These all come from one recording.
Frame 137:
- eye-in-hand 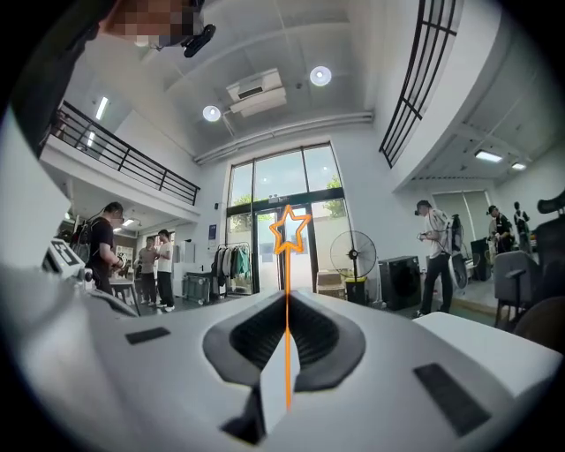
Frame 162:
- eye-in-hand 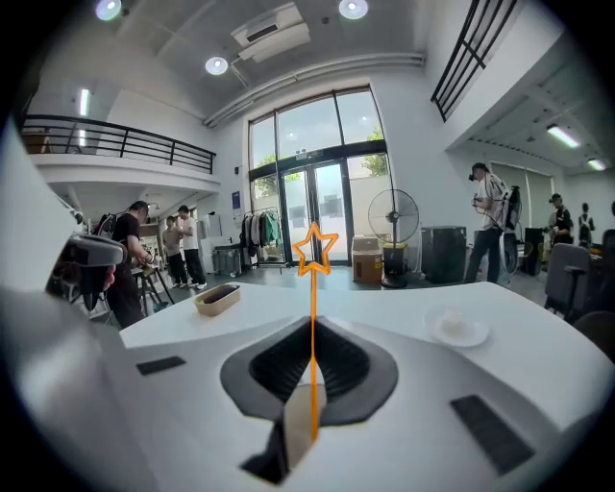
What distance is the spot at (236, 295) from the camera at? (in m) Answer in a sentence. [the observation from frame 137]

The range from the camera to the spot at (236, 295) is 3.5 meters.

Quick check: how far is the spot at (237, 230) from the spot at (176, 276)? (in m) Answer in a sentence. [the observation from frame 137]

The Euclidean distance from the spot at (237, 230) to the spot at (176, 276) measures 2.4 meters.

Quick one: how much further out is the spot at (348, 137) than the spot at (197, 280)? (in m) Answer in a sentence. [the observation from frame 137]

The camera's distance to the spot at (348, 137) is greater than its distance to the spot at (197, 280) by 0.5 meters.

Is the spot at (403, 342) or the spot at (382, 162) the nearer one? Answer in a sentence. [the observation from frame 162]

Measured from the camera, the closer of the spot at (403, 342) and the spot at (382, 162) is the spot at (403, 342).

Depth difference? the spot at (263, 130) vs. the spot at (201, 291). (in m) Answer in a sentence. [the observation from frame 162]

Depth-wise, the spot at (263, 130) exceeds the spot at (201, 291) by 1.1 meters.

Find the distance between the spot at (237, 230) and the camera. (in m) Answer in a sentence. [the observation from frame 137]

The depth of the spot at (237, 230) is 4.0 meters.

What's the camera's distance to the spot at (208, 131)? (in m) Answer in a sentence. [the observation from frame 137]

The camera is separated from the spot at (208, 131) by 4.2 meters.

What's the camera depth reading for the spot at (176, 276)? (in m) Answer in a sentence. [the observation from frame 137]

Relative to the camera, the spot at (176, 276) sits at a depth of 3.2 meters.

